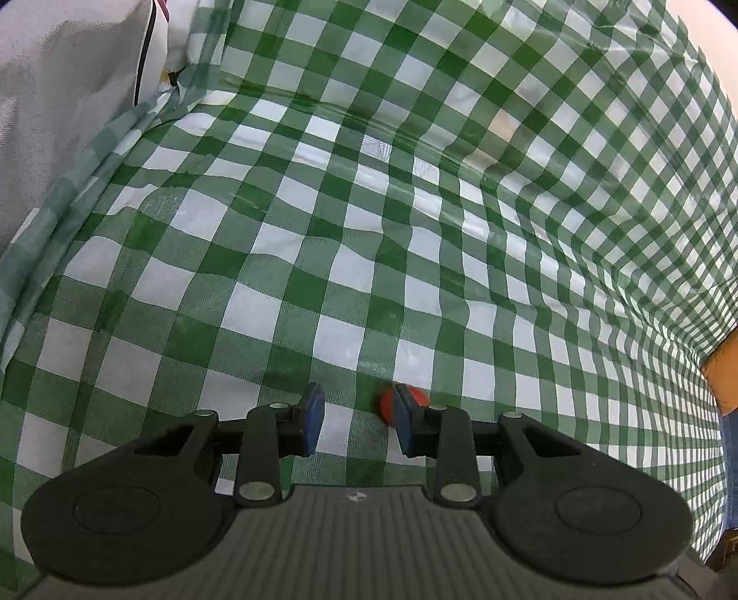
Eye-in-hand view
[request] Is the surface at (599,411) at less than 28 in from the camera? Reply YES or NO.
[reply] YES
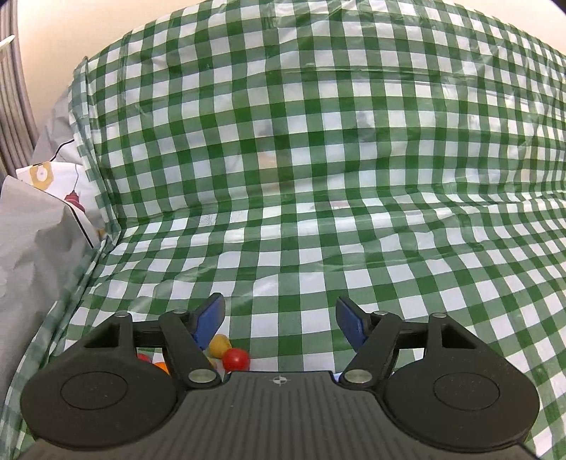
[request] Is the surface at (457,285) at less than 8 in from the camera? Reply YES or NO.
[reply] NO
